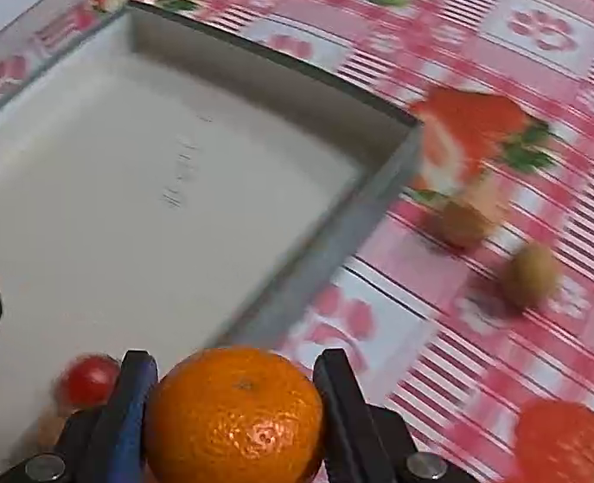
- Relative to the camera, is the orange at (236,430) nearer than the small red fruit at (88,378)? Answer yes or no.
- yes
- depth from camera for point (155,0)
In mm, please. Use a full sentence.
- Looking through the camera, point (155,0) is about 340 mm away.
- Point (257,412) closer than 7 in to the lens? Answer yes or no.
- yes
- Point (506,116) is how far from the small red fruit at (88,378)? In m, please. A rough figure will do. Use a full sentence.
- The Euclidean distance from the small red fruit at (88,378) to point (506,116) measures 0.24 m.
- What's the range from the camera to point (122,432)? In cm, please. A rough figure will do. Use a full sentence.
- Point (122,432) sits 9 cm from the camera.
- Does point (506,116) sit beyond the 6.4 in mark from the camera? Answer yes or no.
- yes
